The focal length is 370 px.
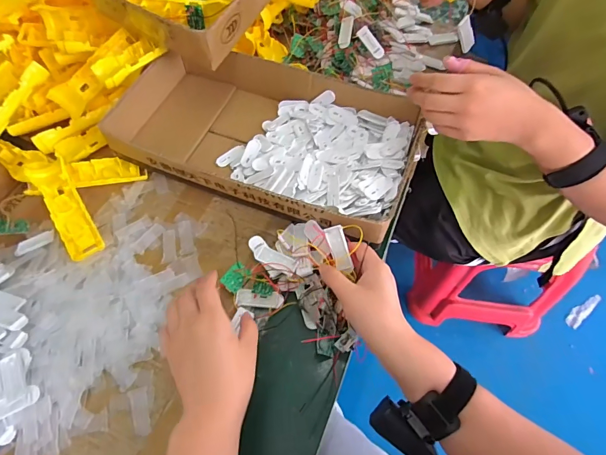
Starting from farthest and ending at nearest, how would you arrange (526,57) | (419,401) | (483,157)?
(483,157) > (526,57) > (419,401)

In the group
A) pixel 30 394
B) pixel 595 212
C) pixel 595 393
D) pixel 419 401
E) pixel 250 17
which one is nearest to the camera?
pixel 419 401

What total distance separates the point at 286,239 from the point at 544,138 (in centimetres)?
31.1

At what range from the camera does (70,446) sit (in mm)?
398

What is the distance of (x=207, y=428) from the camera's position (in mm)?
298

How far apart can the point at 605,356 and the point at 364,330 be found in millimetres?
1150

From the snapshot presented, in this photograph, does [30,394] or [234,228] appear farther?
[234,228]

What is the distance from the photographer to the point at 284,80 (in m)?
0.596

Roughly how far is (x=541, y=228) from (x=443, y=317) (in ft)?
1.842

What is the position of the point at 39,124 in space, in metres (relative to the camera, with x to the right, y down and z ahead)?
(-0.439, -0.172, 0.623)

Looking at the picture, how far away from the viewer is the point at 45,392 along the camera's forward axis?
15.89 inches

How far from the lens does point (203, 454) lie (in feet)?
0.941

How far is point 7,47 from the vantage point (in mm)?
649

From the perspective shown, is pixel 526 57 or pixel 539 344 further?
pixel 539 344

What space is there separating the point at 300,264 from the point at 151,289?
0.619ft

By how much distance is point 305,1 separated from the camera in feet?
2.192

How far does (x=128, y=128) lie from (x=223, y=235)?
0.218 metres

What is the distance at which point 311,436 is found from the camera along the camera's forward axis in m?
0.397

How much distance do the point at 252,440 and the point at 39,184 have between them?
0.439m

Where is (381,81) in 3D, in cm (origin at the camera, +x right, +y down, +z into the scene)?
(13.4, -24.8, 63.5)

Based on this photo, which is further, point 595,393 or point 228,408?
point 595,393

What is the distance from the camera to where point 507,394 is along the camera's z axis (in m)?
1.089

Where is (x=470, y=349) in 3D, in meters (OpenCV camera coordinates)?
(0.503, 0.364, 1.121)
